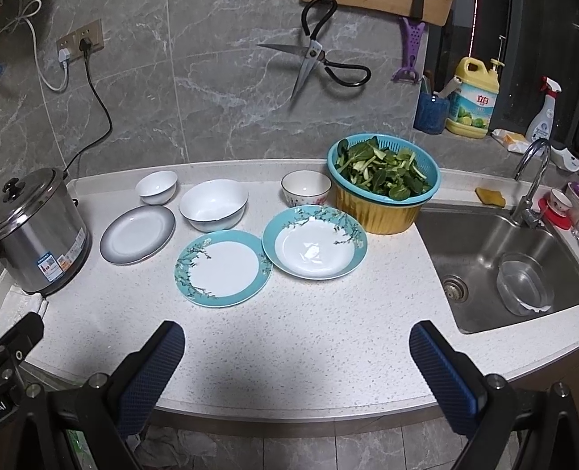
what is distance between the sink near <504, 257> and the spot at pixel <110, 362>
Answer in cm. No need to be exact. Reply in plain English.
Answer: Straight line: 146 centimetres.
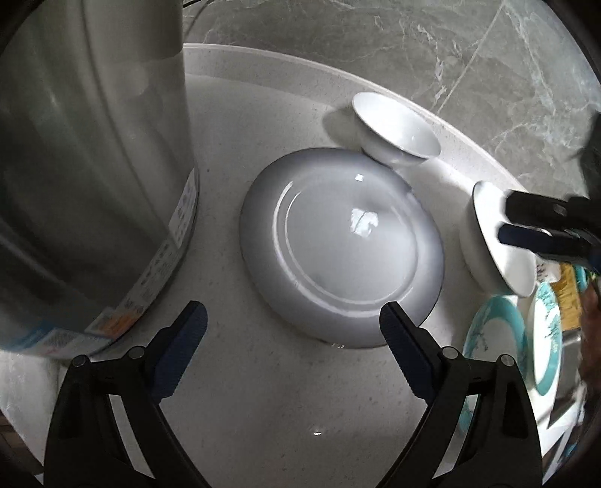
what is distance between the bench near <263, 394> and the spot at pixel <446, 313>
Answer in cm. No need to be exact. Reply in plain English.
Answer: Straight line: 23 centimetres.
